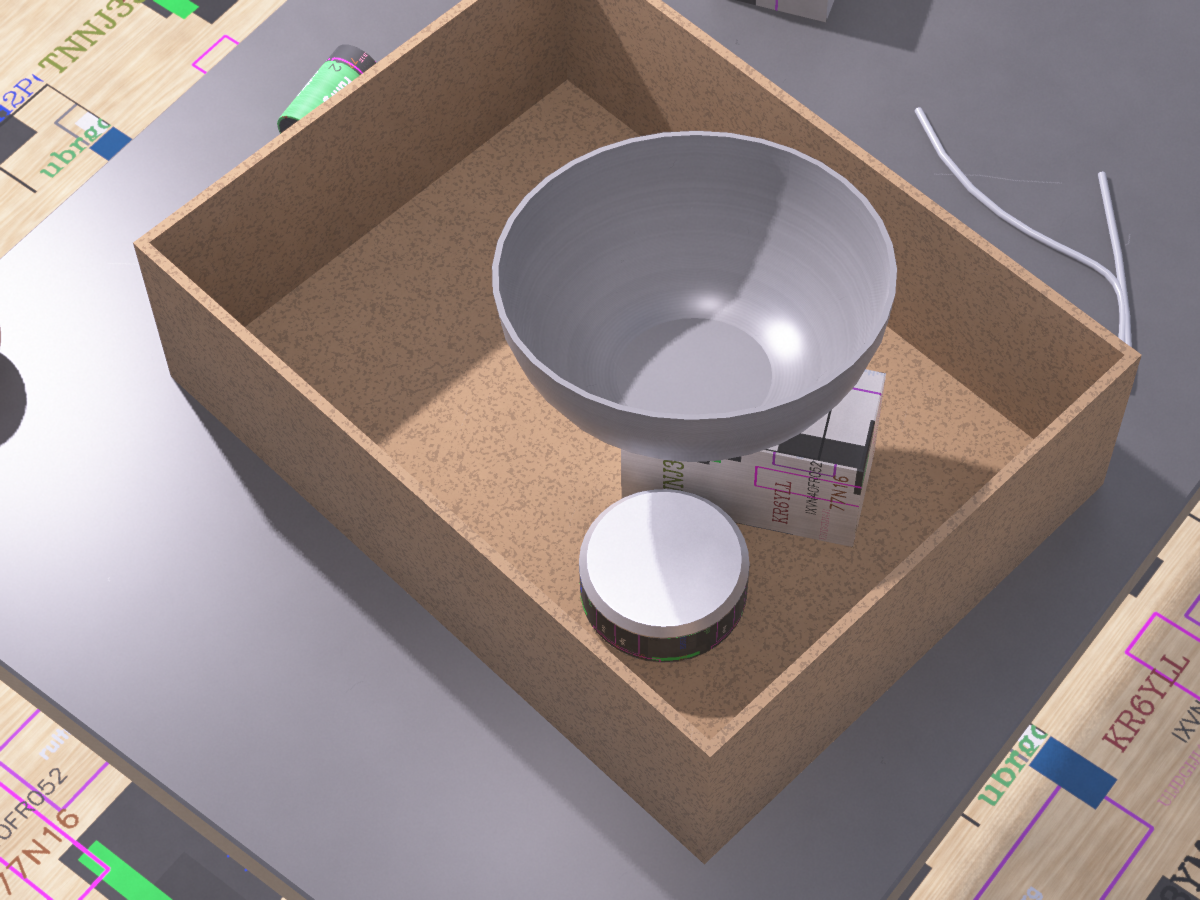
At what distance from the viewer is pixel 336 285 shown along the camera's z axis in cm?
138.9

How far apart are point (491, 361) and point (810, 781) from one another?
0.29 m

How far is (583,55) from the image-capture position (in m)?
1.43

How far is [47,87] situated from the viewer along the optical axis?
8.587 feet

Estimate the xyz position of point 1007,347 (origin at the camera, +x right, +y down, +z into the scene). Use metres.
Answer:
(0.209, -0.052, 1.292)

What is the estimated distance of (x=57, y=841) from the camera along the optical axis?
2.17 m

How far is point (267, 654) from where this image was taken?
1.27 m

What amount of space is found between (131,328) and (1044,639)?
518 mm

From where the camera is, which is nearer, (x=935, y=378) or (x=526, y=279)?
(x=526, y=279)

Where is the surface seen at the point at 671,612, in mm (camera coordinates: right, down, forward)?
(35, 80, 1238)

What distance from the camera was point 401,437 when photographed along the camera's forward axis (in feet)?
4.38

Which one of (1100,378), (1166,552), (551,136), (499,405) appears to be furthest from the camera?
(1166,552)

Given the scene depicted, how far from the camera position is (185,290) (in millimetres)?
1246

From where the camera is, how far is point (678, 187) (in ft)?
4.18

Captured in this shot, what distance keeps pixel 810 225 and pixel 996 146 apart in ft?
0.74

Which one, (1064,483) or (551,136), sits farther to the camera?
(551,136)

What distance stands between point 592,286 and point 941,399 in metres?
0.21
